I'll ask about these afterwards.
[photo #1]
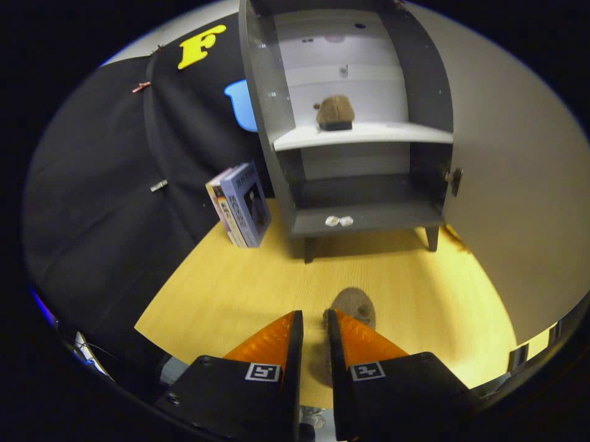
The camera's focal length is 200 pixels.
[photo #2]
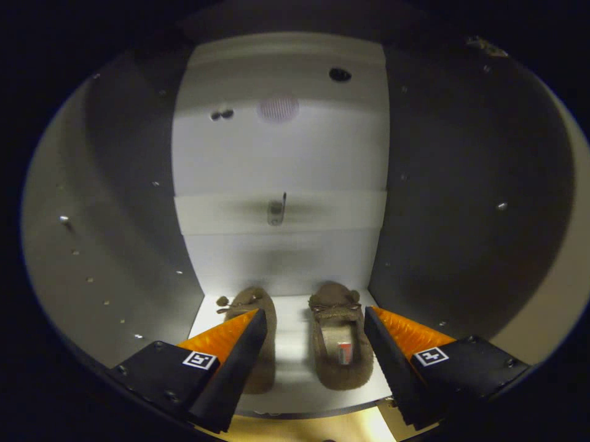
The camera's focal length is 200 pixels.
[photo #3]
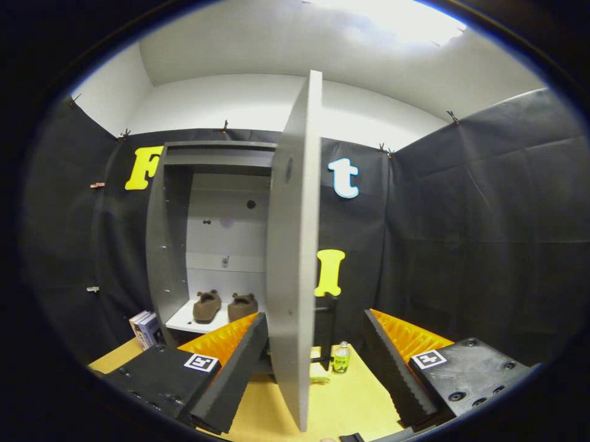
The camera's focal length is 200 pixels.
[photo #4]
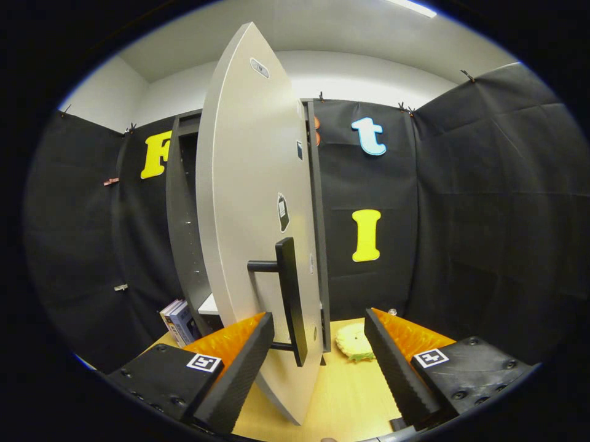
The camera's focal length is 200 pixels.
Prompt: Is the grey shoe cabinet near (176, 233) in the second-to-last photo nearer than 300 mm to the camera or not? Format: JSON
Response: {"value": false}

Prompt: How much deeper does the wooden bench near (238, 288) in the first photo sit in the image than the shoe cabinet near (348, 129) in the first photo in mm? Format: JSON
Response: {"value_mm": 163}

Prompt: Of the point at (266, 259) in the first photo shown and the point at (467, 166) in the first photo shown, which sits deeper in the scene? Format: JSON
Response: {"value": "point at (266, 259) in the first photo shown"}

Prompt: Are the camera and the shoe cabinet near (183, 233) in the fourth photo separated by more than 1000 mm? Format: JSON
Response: {"value": false}

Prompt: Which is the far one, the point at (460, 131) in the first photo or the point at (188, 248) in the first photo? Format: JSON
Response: {"value": "point at (188, 248) in the first photo"}

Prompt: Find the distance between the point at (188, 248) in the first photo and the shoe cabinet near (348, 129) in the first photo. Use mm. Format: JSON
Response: {"value_mm": 1079}

